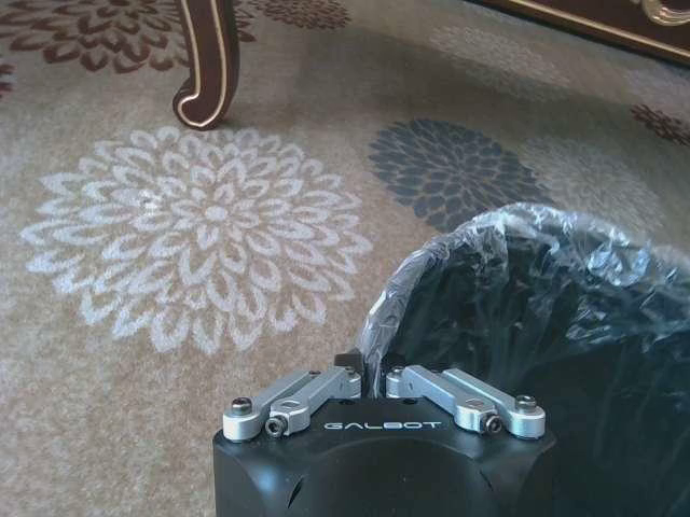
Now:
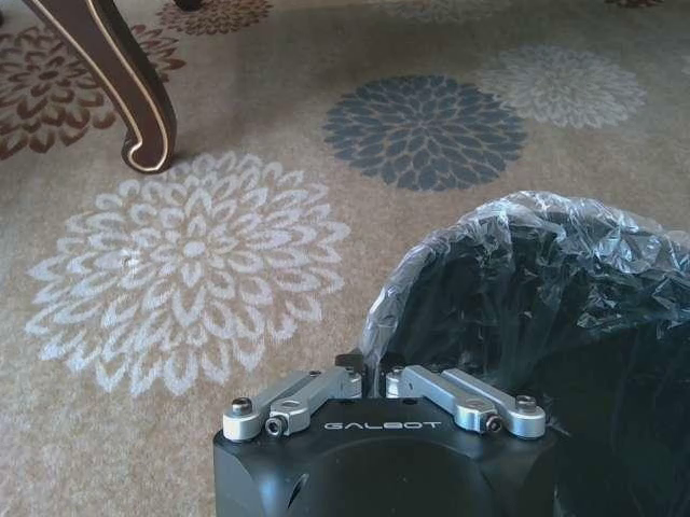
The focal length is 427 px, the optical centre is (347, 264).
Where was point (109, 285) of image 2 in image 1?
[120, 220]
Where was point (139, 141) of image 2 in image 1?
[195, 94]
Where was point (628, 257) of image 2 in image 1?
moved
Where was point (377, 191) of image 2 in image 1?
[406, 220]
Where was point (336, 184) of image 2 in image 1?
[369, 201]
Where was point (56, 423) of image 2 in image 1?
[23, 339]
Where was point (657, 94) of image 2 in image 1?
[674, 221]
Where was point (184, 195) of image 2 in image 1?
[221, 160]
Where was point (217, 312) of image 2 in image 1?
[222, 282]
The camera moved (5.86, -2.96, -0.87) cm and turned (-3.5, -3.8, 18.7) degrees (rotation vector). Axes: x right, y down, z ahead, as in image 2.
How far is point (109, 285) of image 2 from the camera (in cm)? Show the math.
Match in image 1: (120, 220)
Lens distortion: small
Without the rotation = (120, 220) rotated by (3.5, 3.8, -18.7) degrees = (148, 264)
Shift in x = 148 - 109 = 39 px
Pixels from centre = 148 - 347 = -199 px
Depth = (focal length * move right - pixels from centre * move ahead) / shift = (427 * 5.86 - (-199) * (-0.87)) / 39 = (2502.22 - 173.13) / 39 = 2329.09 / 39 = 59.7 cm
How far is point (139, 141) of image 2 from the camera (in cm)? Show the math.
Match in image 1: (195, 94)
Lens distortion: small
Without the rotation = (195, 94) rotated by (3.5, 3.8, -18.7) degrees = (173, 122)
Shift in x = 173 - 139 = 34 px
Pixels from centre = 173 - 347 = -174 px
Depth = (focal length * move right - pixels from centre * move ahead) / shift = (427 * 5.86 - (-174) * (-0.87)) / 34 = (2502.22 - 151.38) / 34 = 2350.84 / 34 = 69.1 cm
